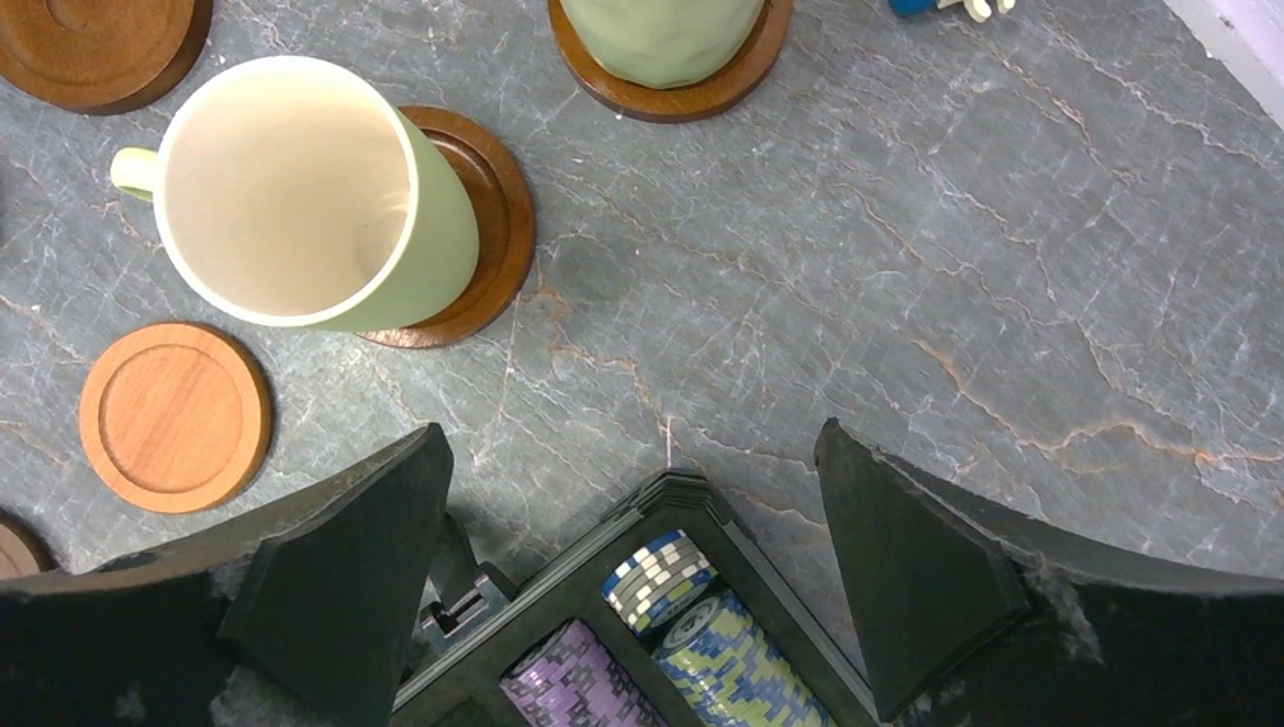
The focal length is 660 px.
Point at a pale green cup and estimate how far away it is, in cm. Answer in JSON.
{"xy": [305, 193], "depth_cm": 25.0}
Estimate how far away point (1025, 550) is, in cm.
7.7
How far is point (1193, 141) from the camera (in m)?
0.292
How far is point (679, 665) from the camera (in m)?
0.236
